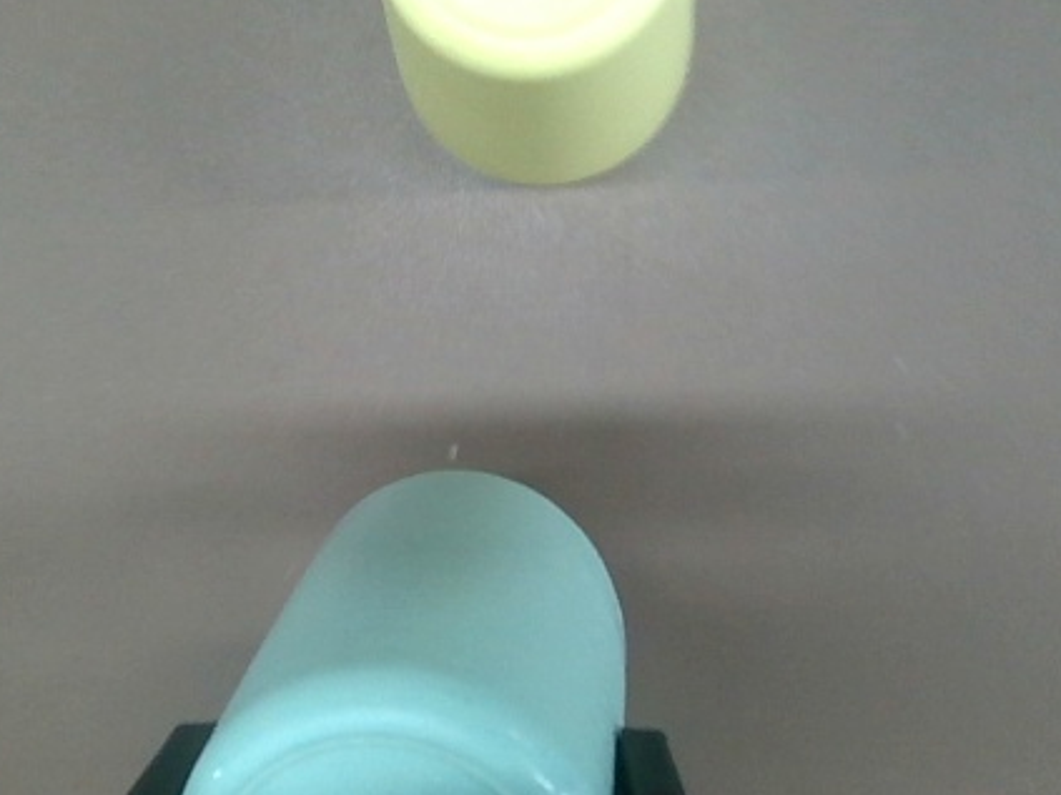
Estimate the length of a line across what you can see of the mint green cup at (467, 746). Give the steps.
True span ≈ 5.2 cm
Endpoints: (209, 746), (613, 746)
Apparent span = 613 − 209 = 404 px
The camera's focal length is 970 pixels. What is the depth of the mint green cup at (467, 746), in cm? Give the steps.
Depth = focal length × true span ÷ apparent span = 970 × 5.2 ÷ 404 = 12.5 cm
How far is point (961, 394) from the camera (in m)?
0.251
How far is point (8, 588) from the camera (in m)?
0.279
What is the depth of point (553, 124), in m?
0.203
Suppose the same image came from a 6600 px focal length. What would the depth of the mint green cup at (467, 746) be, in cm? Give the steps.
Depth = focal length × true span ÷ apparent span = 6600 × 5.2 ÷ 404 = 85.0 cm
